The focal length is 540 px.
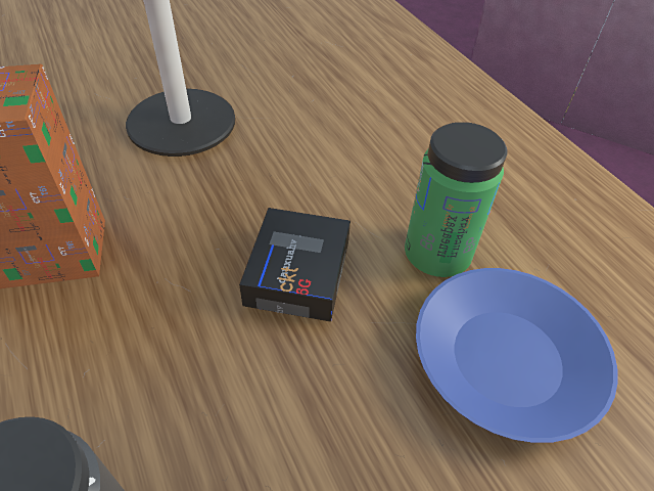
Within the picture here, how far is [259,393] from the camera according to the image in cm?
38.8

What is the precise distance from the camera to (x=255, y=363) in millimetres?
404

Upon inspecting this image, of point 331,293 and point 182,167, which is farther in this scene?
point 182,167

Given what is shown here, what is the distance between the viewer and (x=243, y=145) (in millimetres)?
574

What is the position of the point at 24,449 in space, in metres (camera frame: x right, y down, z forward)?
(-0.133, 0.089, 0.236)

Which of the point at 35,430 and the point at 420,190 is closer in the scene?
the point at 35,430

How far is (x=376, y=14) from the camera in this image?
2.563 ft

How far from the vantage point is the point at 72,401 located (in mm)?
380

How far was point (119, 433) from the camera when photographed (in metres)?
0.366

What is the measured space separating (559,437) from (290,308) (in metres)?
0.210

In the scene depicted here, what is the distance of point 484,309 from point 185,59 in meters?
0.489

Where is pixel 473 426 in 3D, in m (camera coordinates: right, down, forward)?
(0.103, 0.127, 0.377)

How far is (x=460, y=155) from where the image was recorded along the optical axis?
1.239ft

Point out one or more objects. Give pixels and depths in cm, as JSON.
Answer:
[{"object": "plate", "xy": [516, 355], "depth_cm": 41.1}, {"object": "jar", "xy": [454, 197], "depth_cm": 38.9}, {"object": "box", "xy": [296, 264], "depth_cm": 42.9}]

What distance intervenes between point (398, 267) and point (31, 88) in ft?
1.009

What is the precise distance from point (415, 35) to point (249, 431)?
58.9 cm

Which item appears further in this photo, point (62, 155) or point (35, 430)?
point (62, 155)

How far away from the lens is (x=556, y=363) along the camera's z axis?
40.7 centimetres
